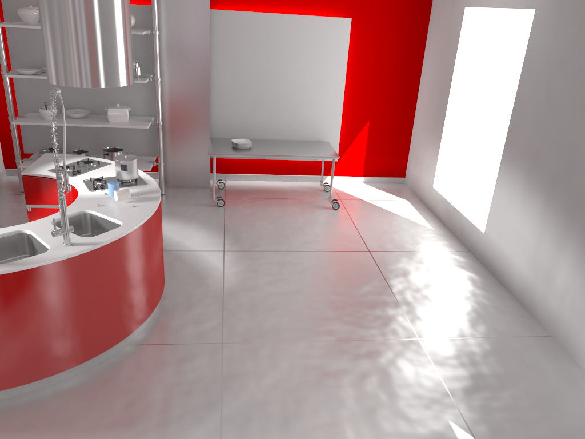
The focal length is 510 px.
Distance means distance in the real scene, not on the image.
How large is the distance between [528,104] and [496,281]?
165 centimetres

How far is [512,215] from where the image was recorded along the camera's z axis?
4614mm

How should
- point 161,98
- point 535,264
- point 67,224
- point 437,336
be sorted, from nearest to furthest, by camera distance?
point 67,224
point 437,336
point 535,264
point 161,98

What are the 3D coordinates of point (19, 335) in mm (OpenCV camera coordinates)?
(-1586, 675, 2940)

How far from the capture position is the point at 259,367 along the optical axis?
3.49 meters

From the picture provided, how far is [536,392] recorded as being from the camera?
343 cm

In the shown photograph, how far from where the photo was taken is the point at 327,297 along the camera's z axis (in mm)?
4383

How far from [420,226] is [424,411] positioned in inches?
120

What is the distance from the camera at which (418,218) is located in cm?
621

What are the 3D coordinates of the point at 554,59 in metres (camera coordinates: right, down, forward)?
(2.09, -1.28, 4.05)

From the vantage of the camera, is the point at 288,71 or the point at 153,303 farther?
the point at 288,71

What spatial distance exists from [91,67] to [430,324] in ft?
10.7

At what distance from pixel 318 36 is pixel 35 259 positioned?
4490 millimetres

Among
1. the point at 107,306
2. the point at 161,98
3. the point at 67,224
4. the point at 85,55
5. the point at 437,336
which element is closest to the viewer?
the point at 67,224

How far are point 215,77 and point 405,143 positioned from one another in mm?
2803

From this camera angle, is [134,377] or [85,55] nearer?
[134,377]

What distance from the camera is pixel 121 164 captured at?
4.05m

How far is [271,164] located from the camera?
279 inches

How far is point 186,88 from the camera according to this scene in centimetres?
619

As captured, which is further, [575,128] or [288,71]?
[288,71]

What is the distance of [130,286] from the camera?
3.47m

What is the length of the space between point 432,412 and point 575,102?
2513 millimetres

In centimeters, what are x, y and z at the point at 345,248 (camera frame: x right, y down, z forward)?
(55, 30, 530)
